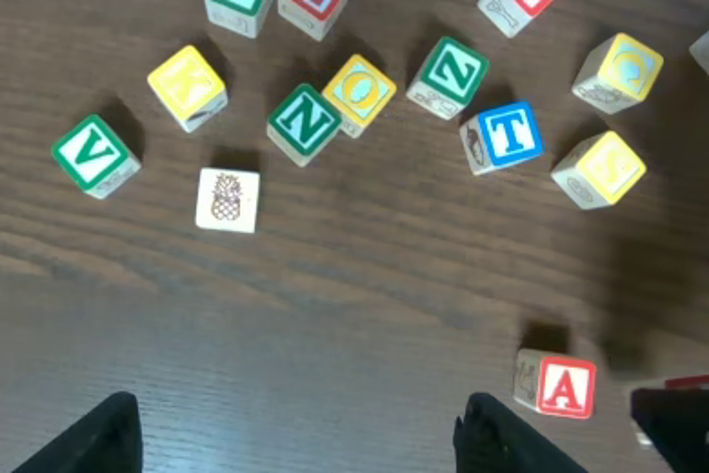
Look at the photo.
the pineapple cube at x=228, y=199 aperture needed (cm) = 3
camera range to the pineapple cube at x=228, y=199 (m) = 0.30
